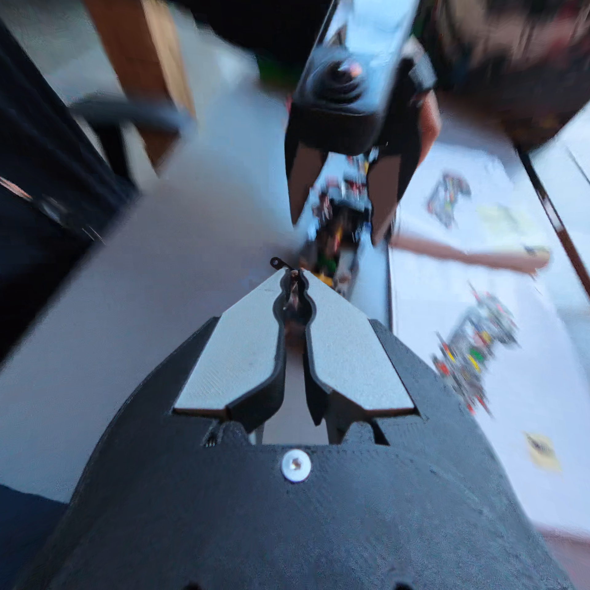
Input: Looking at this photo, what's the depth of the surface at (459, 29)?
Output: I'd estimate 508 mm.
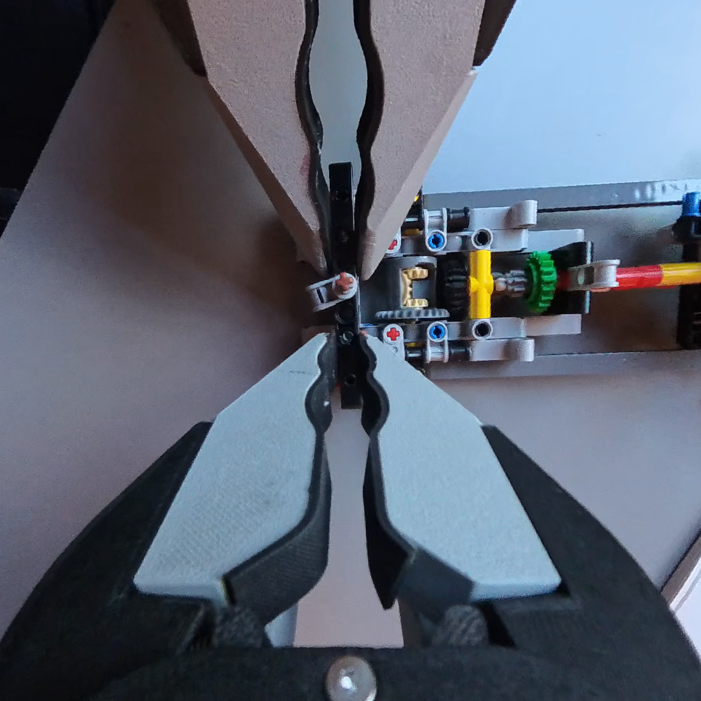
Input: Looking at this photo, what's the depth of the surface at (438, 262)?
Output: I'd estimate 166 mm.
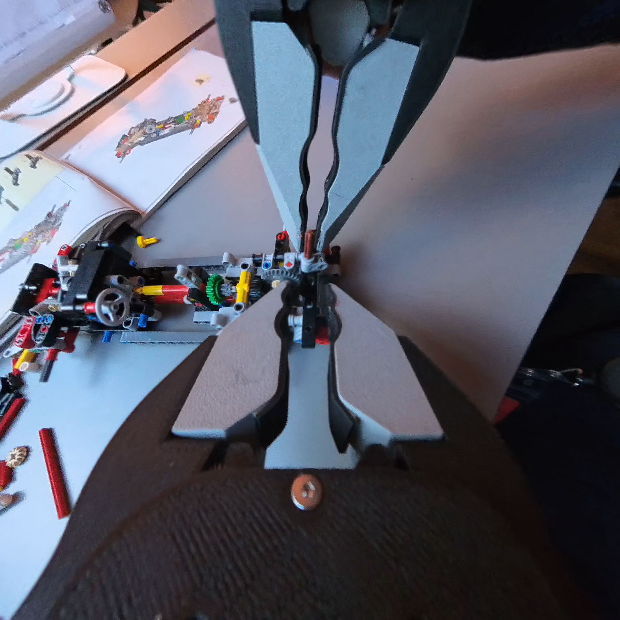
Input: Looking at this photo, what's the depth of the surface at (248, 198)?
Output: I'd estimate 253 mm.
